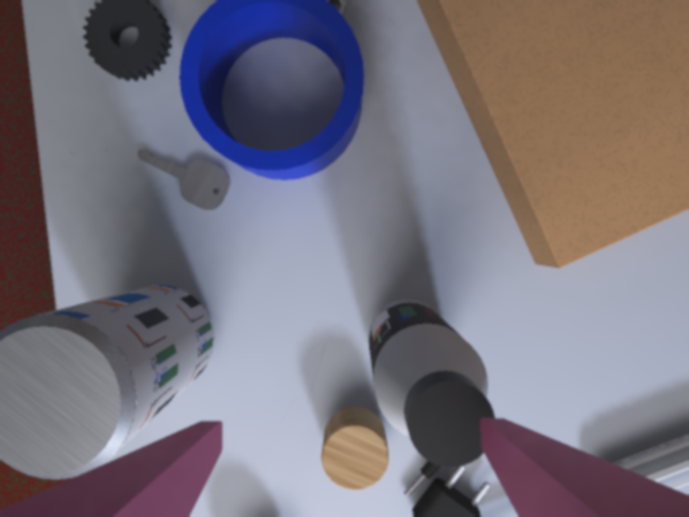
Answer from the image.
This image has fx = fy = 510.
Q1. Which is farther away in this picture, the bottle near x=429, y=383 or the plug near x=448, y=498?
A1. The plug

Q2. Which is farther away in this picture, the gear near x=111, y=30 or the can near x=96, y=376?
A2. The gear

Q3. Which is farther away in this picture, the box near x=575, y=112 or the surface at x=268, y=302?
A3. The surface at x=268, y=302

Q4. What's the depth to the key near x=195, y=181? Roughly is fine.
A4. 31 centimeters

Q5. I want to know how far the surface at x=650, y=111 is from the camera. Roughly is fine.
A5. 27 centimeters

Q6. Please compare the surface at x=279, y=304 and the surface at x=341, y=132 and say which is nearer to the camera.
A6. The surface at x=341, y=132

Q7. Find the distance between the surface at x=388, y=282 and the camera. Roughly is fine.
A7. 31 centimeters

